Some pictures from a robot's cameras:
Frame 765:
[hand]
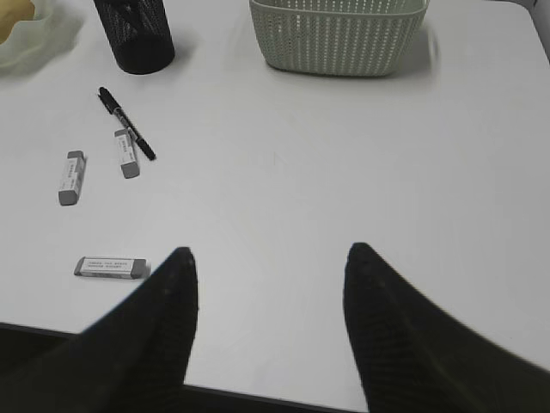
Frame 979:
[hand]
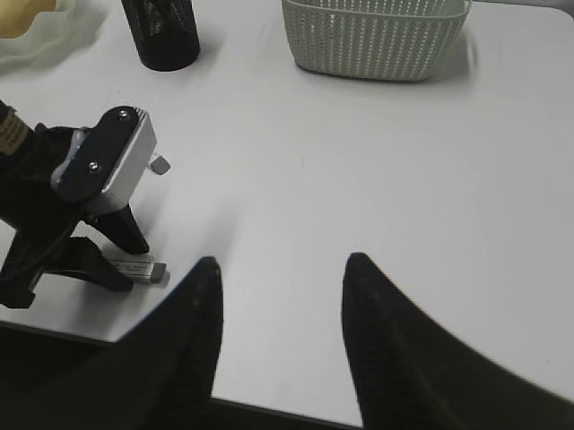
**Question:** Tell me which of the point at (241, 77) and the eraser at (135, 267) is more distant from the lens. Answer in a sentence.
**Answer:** Of the point at (241, 77) and the eraser at (135, 267), the camera is farther from the point at (241, 77).

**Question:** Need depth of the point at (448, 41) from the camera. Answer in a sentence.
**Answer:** The range from the camera to the point at (448, 41) is 17.8 inches.

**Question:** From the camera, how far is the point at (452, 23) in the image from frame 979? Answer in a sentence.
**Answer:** In camera coordinates, the point at (452, 23) in the image from frame 979 has a depth of 17.0 inches.

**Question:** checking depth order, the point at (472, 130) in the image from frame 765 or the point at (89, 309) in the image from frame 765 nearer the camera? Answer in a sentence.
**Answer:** Measured from the camera, the closer of the point at (472, 130) in the image from frame 765 and the point at (89, 309) in the image from frame 765 is the point at (89, 309) in the image from frame 765.

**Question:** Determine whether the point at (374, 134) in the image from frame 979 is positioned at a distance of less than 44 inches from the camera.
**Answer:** yes

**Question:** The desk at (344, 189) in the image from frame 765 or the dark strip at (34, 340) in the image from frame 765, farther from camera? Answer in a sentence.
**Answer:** Depth comparison of the desk at (344, 189) in the image from frame 765 and the dark strip at (34, 340) in the image from frame 765: the farther is the desk.

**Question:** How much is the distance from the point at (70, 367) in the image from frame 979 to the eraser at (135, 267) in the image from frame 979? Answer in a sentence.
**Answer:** The point at (70, 367) in the image from frame 979 and the eraser at (135, 267) in the image from frame 979 sit about 3.2 inches from each other.

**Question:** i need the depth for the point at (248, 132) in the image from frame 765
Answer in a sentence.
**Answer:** In camera coordinates, the point at (248, 132) in the image from frame 765 has a depth of 18.0 inches.

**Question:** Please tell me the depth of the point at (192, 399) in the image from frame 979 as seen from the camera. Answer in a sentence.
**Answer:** The camera is separated from the point at (192, 399) in the image from frame 979 by 3.4 inches.

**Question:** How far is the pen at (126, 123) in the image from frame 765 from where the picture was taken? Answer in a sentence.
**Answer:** Seen from the camera, the pen at (126, 123) in the image from frame 765 lies at a depth of 18.2 inches.

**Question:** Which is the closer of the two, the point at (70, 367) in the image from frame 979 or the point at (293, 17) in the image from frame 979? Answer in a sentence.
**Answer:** Comparing the point at (70, 367) in the image from frame 979 and the point at (293, 17) in the image from frame 979, the smaller distance from the camera belongs to the point at (70, 367) in the image from frame 979.

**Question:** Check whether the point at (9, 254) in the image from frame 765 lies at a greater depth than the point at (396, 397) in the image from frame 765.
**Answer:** yes

